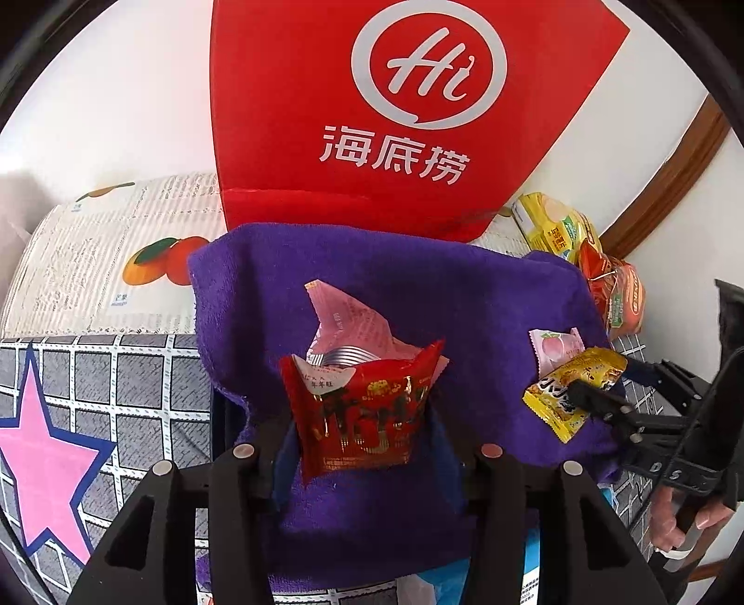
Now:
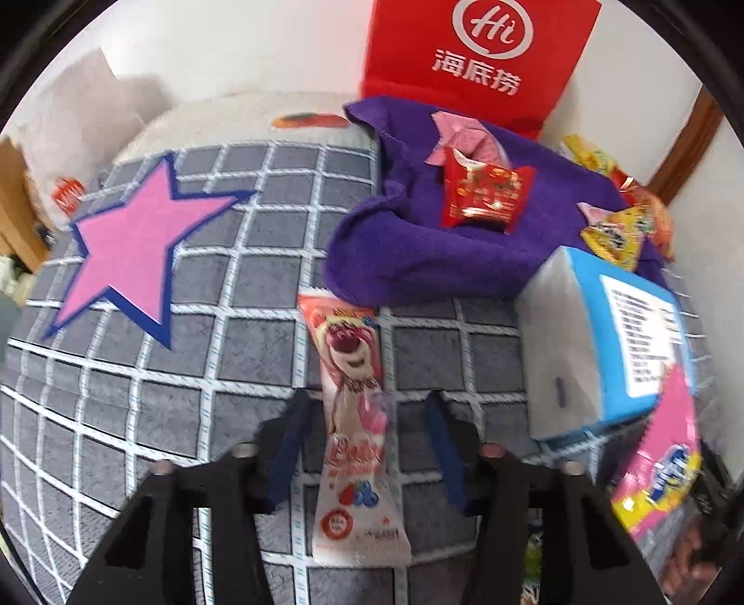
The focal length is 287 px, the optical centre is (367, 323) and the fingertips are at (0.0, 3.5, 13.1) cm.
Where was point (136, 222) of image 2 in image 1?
[38, 458]
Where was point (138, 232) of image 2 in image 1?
[43, 475]
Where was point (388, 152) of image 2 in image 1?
[226, 402]
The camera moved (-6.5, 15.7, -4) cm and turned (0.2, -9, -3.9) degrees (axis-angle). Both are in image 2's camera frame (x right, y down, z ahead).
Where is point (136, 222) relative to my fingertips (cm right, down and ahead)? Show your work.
Match in image 1: (38, 458)
Lens distortion: too large to triangulate
Depth by eye ≈ 15.0 cm
Right of the camera ≈ -17.0 cm
Down from the camera ≈ -7.4 cm
From the fingertips = (right, down, depth) - fingertips = (-17.0, -7.4, 15.0) - (0.0, 3.5, 13.1) = (-17.0, -10.9, 1.9) cm
Would closing now pinch that exact spot? no
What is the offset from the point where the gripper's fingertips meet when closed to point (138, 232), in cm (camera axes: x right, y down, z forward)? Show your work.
Match in image 1: (43, 475)
Lens distortion: too large to triangulate
Depth by eye ≈ 14.7 cm
Right of the camera ≈ -16.1 cm
Down from the camera ≈ -6.4 cm
From the fingertips = (right, down, depth) - fingertips = (-16.1, -6.4, 14.7) - (0.0, 3.5, 13.1) = (-16.1, -9.9, 1.6) cm
Would closing now pinch that exact spot? no
